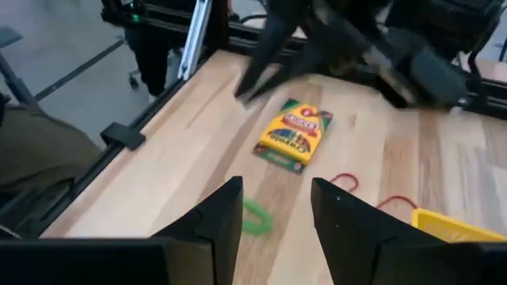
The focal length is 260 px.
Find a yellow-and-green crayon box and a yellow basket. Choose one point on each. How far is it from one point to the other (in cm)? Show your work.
Yellow-and-green crayon box: pixel (291, 137), depth: about 34.2 cm
Yellow basket: pixel (442, 226), depth: about 22.6 cm
Difference across the image: about 14.3 cm
Depth difference = 34.2 - 22.6 = 11.6 cm
Straight-line distance = sqrt(difference across the image^2 + depth difference^2) = sqrt(14.3^2 + 11.6^2) = 18.4 cm
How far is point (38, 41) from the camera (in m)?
2.082
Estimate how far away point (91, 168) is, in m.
0.318
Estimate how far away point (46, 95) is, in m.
1.658
